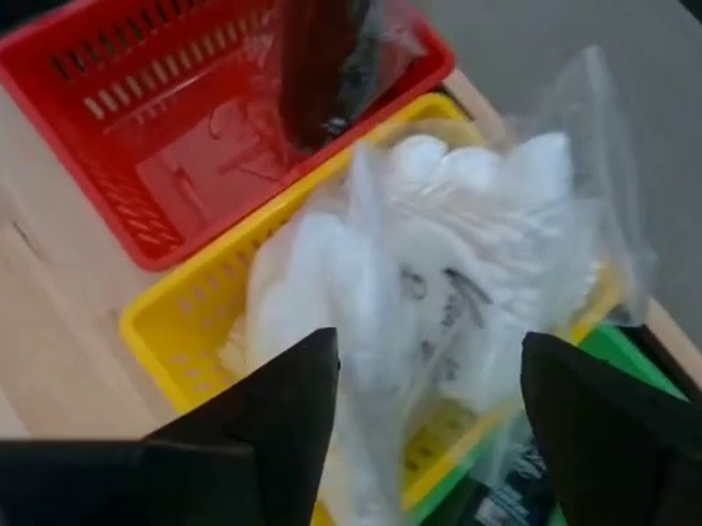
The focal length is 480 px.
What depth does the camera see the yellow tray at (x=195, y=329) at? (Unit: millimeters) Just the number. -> 190
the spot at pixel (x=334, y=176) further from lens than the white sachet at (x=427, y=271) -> yes
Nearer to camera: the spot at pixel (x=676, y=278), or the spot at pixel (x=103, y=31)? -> spot at pixel (x=103, y=31)
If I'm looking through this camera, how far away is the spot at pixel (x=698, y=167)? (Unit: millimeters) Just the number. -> 1237
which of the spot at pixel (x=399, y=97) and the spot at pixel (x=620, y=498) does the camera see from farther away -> spot at pixel (x=399, y=97)
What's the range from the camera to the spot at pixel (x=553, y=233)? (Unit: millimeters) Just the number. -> 143
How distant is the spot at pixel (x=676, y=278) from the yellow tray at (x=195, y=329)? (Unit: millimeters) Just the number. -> 1309
